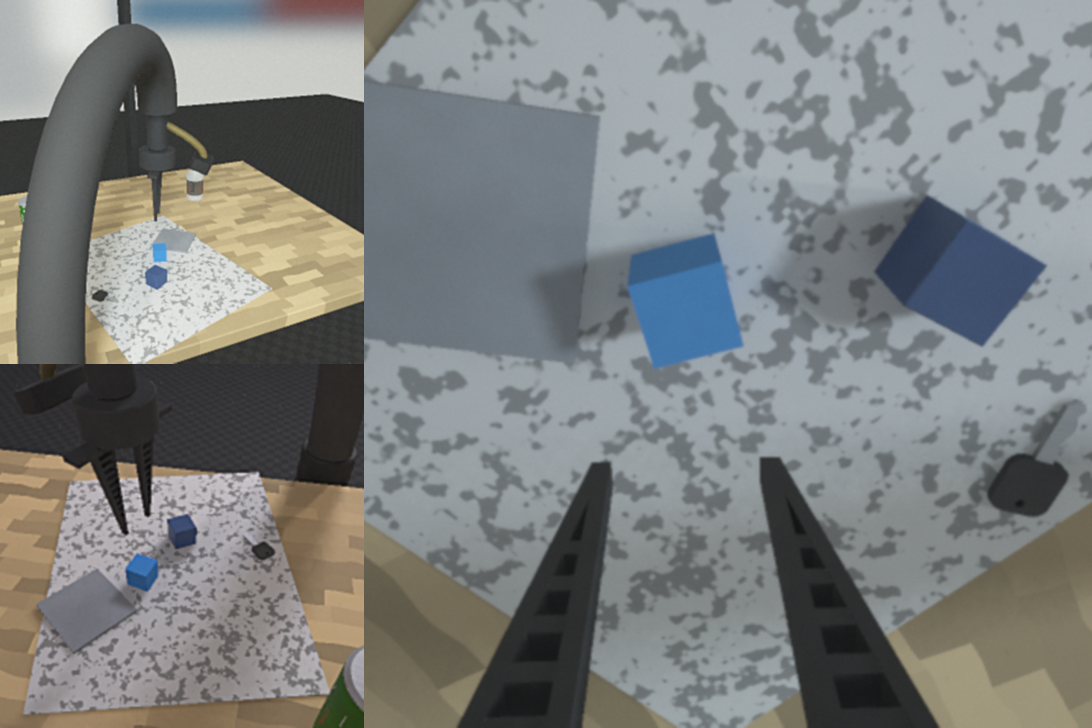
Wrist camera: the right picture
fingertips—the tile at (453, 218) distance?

My estimate: 4.8 inches.

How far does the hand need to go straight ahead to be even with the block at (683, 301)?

Still 2.7 inches.

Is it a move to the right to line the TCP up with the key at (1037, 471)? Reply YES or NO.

YES

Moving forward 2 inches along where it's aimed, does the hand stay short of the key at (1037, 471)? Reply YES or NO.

YES

